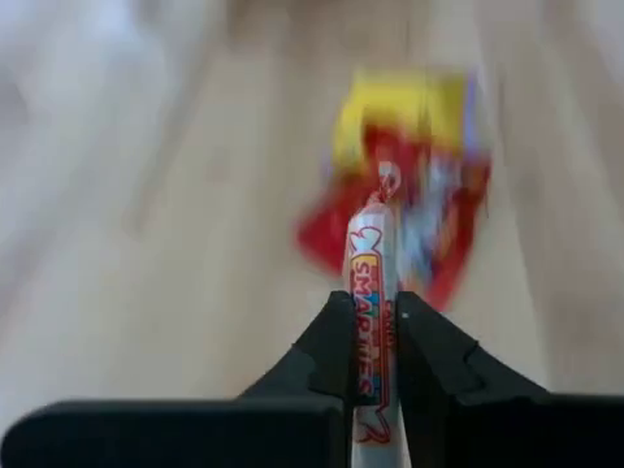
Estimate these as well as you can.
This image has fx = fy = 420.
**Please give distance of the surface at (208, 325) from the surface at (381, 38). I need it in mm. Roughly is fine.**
212 mm

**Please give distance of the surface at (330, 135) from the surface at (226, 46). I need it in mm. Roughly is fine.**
121 mm

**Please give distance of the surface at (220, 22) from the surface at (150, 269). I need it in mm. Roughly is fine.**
207 mm

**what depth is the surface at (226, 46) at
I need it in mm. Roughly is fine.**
291 mm

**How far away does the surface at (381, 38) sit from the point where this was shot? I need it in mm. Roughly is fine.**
273 mm

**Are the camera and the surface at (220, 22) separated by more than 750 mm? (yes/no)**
no

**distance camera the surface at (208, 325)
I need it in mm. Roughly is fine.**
172 mm

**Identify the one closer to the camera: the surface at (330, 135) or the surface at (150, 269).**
the surface at (150, 269)

